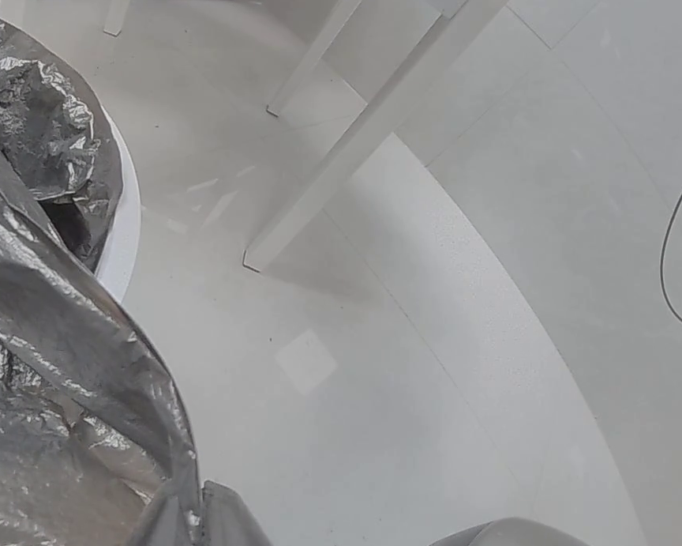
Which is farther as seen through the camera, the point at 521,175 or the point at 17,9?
the point at 521,175

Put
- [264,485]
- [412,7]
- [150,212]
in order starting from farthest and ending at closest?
[412,7], [150,212], [264,485]

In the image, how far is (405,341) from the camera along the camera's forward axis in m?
0.646

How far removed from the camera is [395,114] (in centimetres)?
35.2

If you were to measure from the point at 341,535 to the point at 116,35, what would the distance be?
83.5 centimetres

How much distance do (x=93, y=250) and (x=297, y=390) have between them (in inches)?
14.35

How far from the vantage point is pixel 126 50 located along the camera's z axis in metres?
0.581

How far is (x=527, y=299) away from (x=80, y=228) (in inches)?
42.20

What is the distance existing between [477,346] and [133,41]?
83.7cm

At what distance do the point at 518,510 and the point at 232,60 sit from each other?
3.231ft

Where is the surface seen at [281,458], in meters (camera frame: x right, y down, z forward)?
(-0.054, 0.195, 0.410)

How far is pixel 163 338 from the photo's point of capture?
38.4 centimetres

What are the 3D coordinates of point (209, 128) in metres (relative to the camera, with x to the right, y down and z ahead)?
(-0.198, -0.233, 0.606)

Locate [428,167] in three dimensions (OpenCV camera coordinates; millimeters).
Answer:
(225, -260, 1045)

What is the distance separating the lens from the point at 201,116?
1.994 feet

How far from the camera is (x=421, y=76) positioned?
326 mm

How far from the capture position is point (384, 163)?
2.983 feet

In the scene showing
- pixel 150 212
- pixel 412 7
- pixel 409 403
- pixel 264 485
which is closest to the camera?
pixel 264 485

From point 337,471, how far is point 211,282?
264 millimetres

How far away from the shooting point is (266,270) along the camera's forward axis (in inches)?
20.77

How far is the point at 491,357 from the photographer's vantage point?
2.614 feet

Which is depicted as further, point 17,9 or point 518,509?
point 518,509
